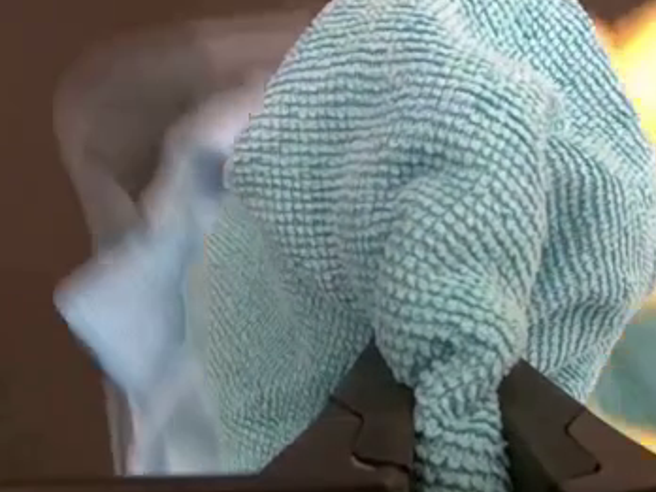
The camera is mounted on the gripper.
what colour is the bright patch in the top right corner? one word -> yellow
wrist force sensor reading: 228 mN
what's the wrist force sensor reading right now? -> the wrist force sensor reads 228 mN.
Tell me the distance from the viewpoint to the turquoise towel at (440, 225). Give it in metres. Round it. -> 0.09 m
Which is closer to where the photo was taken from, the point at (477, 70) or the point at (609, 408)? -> The point at (477, 70)
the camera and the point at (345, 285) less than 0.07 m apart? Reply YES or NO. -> NO
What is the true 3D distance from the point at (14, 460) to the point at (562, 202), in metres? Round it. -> 0.30 m
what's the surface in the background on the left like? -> a plain dark brown surface
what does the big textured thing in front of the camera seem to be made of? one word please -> fabric
